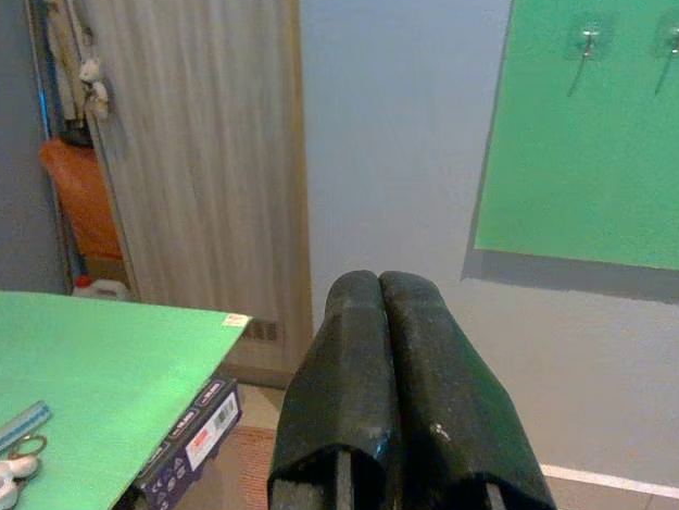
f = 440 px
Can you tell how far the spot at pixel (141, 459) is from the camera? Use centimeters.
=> 38
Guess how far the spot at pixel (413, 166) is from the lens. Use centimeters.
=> 67
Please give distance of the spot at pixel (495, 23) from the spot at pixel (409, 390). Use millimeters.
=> 619
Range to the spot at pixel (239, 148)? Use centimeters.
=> 86
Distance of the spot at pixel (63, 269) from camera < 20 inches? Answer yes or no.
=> no
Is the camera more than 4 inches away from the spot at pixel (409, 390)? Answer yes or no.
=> no
